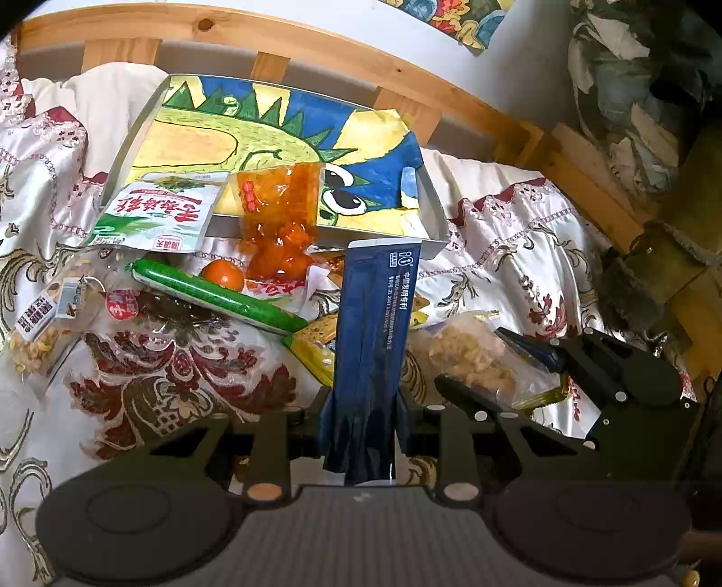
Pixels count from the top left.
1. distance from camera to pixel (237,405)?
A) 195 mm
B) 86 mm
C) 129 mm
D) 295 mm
A
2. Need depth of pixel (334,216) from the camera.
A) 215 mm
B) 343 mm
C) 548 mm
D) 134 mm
B
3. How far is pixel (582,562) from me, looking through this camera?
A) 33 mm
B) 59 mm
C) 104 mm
A
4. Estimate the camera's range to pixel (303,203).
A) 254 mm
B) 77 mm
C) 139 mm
A
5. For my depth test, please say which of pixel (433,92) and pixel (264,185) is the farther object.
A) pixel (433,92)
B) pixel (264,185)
A
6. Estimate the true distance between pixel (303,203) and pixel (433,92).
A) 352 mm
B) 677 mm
A
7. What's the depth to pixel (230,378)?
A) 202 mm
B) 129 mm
A
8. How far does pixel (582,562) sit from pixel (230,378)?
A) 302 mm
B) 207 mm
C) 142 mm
B
